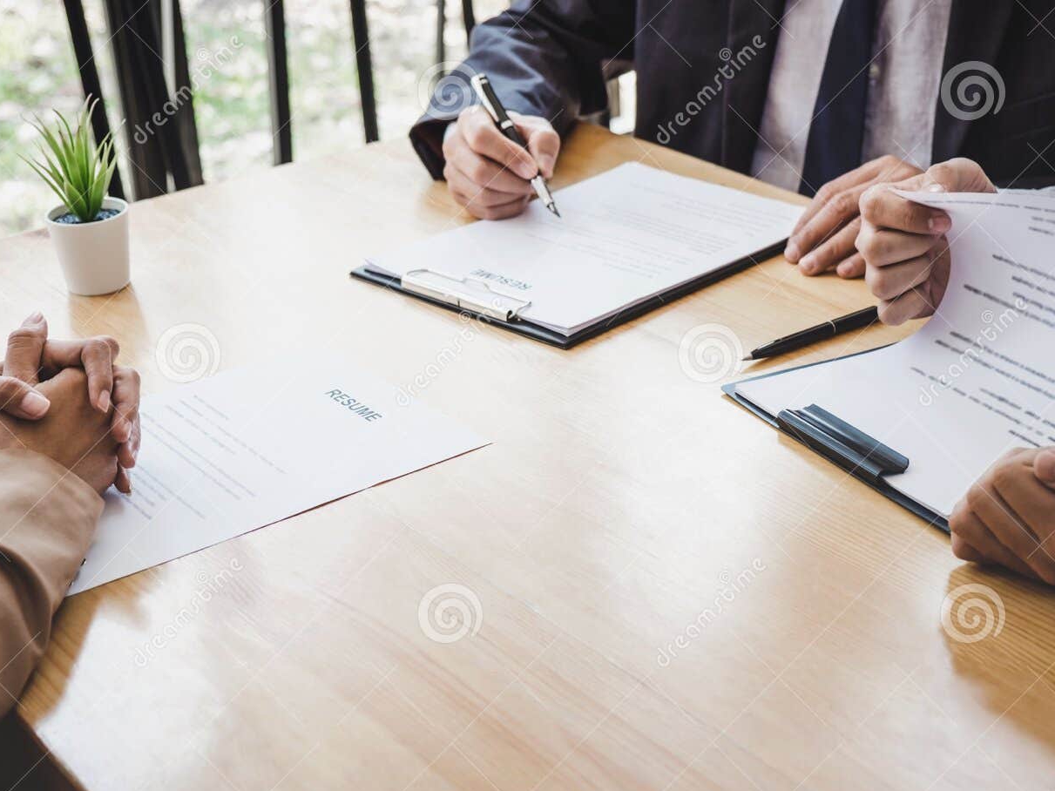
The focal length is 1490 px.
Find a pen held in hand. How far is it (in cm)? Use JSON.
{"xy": [510, 134], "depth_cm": 126.1}
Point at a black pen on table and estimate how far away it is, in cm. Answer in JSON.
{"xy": [814, 334], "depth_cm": 105.9}
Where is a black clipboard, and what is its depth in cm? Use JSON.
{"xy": [534, 331], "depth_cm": 106.7}
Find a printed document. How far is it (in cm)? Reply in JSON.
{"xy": [1024, 341], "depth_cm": 91.8}
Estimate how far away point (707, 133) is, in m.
1.57
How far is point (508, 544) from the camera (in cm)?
87.4
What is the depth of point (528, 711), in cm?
77.8
